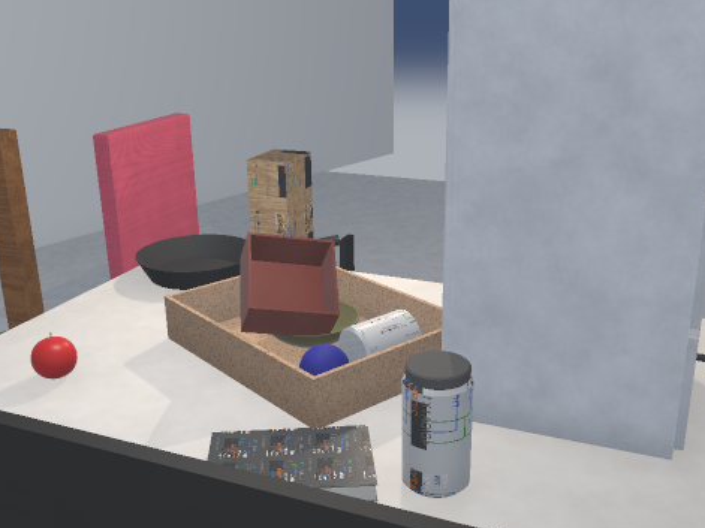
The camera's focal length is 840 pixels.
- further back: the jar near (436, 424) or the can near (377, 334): The can
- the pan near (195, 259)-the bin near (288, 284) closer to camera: The bin
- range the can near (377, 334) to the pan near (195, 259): 0.66 metres
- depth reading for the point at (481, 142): 1.00 metres
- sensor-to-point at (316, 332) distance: 1.29 metres
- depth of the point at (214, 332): 1.26 metres
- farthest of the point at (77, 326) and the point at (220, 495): The point at (77, 326)
